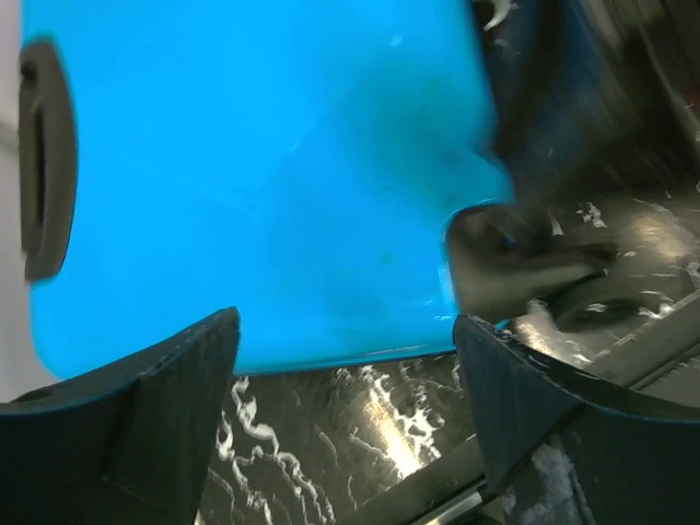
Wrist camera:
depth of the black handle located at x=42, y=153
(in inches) 14.2 in.
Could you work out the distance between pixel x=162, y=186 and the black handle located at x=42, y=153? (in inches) 5.5 in.
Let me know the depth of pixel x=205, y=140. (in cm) 30.2 cm.
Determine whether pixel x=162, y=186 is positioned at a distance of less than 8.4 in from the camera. No.
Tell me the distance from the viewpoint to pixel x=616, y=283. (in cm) 42.4 cm.
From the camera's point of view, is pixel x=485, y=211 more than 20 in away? No.
